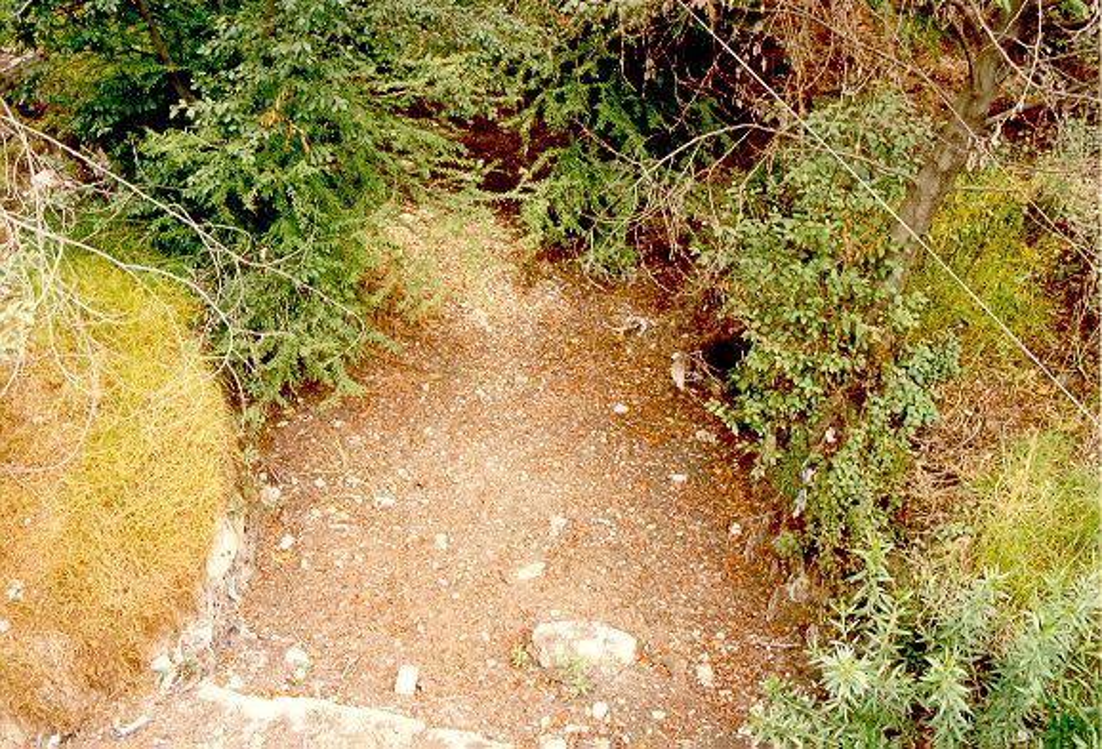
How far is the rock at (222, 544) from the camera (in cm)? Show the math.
Edges: (237, 516), (212, 582)
True span ≈ 32.4 cm
Span in pixels = √((237 − 212)² + (582 − 516)²) = 71 px
Focal length ≈ 850 px
Depth = focal length × true span ÷ span in pixels = 850 × 32.4 ÷ 71 = 387.9 cm
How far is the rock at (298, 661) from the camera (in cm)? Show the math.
Edges: (297, 645), (297, 681)
True span ≈ 16.1 cm
Span in pixels = 681 − 645 = 36 px
Depth = focal length × true span ÷ span in pixels = 850 × 16.1 ÷ 36 = 380.1 cm
